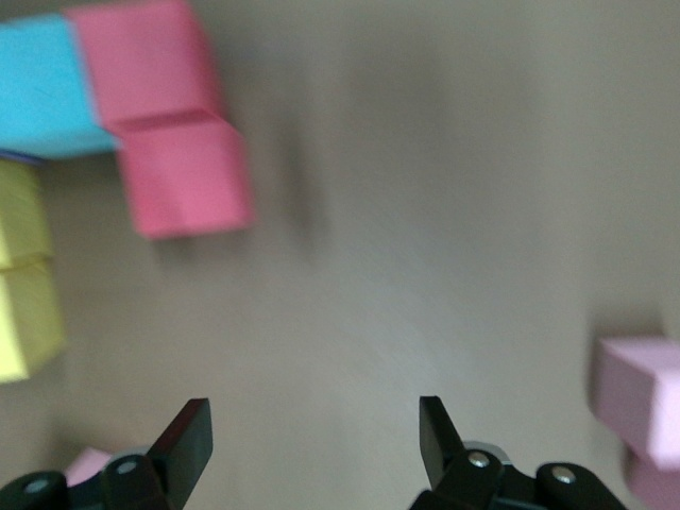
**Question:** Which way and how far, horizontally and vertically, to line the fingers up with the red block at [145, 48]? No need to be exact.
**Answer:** In the wrist camera view, aligning the jaws with the red block at [145, 48] takes a move of 9 centimetres to the left and 16 centimetres up.

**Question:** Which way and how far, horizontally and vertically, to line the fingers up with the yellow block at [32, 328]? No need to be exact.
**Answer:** In the wrist camera view, aligning the jaws with the yellow block at [32, 328] takes a move of 19 centimetres to the left and 0 centimetres up.

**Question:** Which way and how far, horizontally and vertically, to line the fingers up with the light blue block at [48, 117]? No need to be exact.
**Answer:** In the wrist camera view, aligning the jaws with the light blue block at [48, 117] takes a move of 15 centimetres to the left and 13 centimetres up.

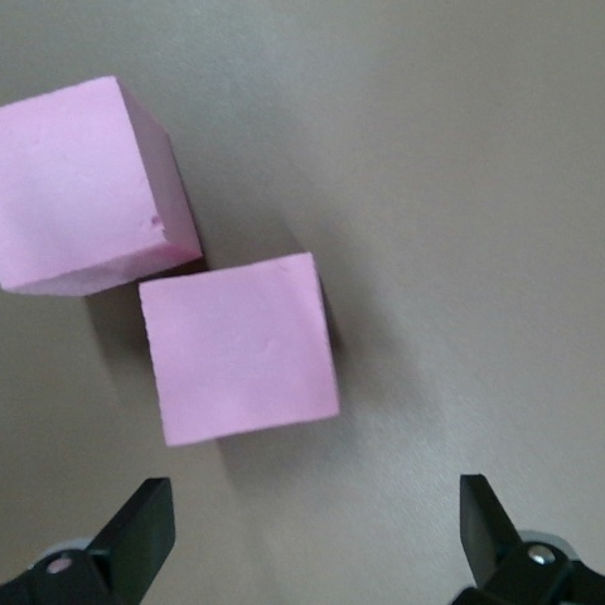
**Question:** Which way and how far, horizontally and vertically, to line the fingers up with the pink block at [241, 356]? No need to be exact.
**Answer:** In the wrist camera view, aligning the jaws with the pink block at [241, 356] takes a move of 3 centimetres to the left and 4 centimetres up.

